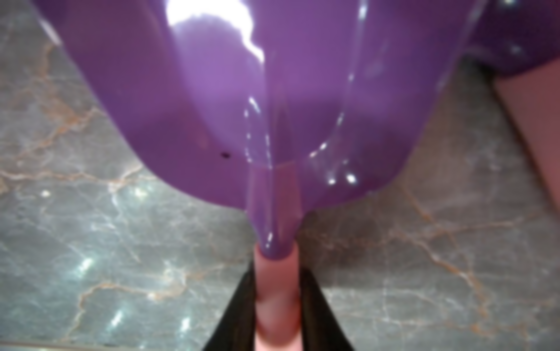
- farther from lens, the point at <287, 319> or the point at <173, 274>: point at <173, 274>
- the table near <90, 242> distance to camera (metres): 0.094
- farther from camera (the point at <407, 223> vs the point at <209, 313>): point at <209, 313>
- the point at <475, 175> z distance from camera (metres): 0.068
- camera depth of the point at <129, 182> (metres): 0.078
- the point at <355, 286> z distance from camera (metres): 0.096
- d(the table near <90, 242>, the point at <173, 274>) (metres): 0.041
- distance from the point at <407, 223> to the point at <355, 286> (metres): 0.040
